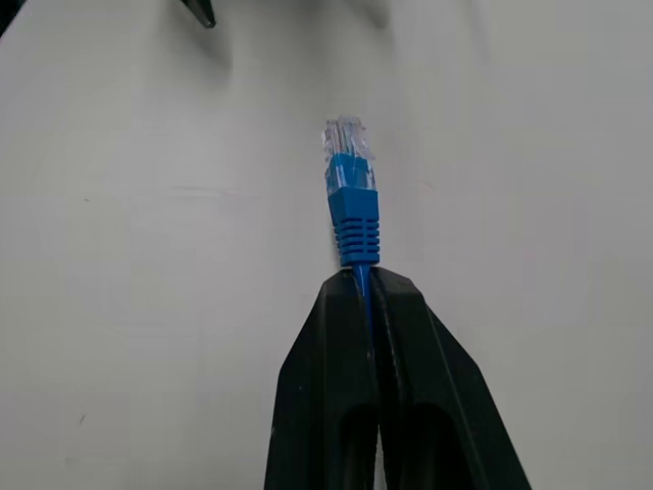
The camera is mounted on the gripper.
What depth does the camera see pixel column 349, row 167 at, in cm? I'd estimate 10.7 centimeters.
Tell me the distance from the viewpoint to pixel column 184, row 466. Measure in cm. I'd say 10.0 centimeters.
how far away is pixel column 366, row 102 from the camera in this shot
Measure in cm. It's 16.5 centimeters away.
What is the direct line distance between pixel column 215, row 183 and pixel column 207, row 180, in cm? About 0.3 centimeters, straight-line.
Give an estimate of the distance between pixel column 194, row 429 and pixel column 366, row 102. Measure in cm. Best guess: 13.3 centimeters.
Estimate depth: pixel column 207, row 180. Measure in cm. I'd say 13.8 centimeters.
What's the as-the-crow-flies distance from pixel column 405, row 351 to pixel column 184, row 466, in cm? Estimated: 7.1 centimeters.
